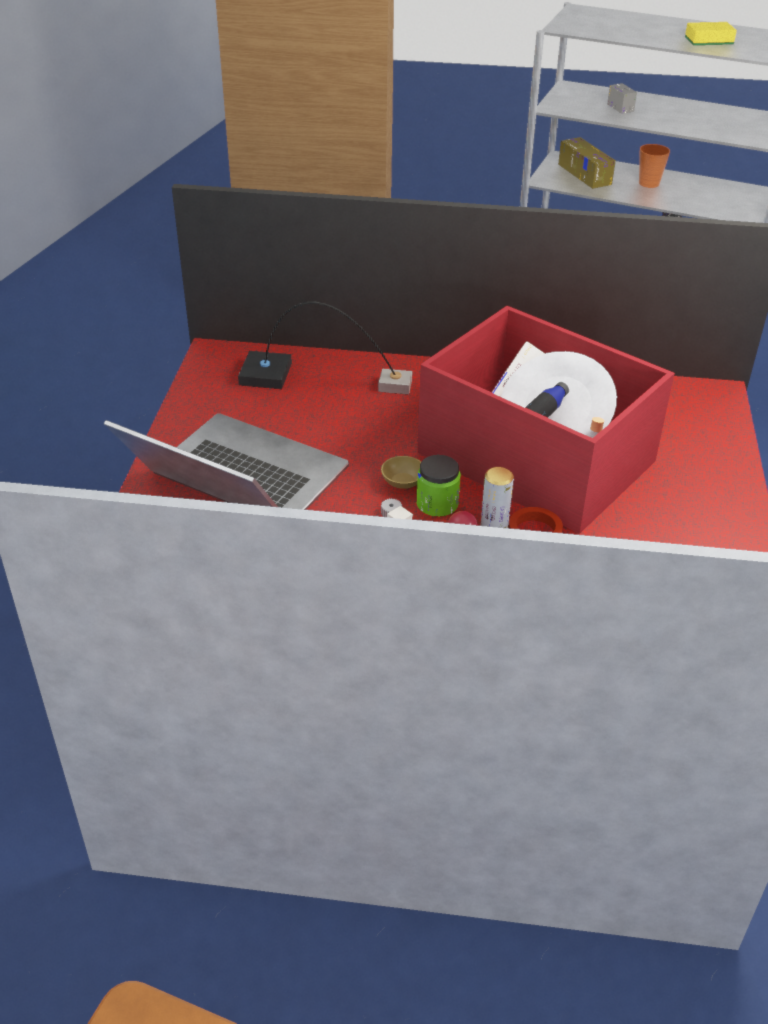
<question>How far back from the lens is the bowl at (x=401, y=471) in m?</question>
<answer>About 2.28 metres.</answer>
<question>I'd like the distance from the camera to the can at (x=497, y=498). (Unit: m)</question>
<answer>About 2.08 metres.</answer>
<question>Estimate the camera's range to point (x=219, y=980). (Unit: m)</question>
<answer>About 2.14 metres.</answer>
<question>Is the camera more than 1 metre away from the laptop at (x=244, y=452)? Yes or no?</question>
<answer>Yes.</answer>
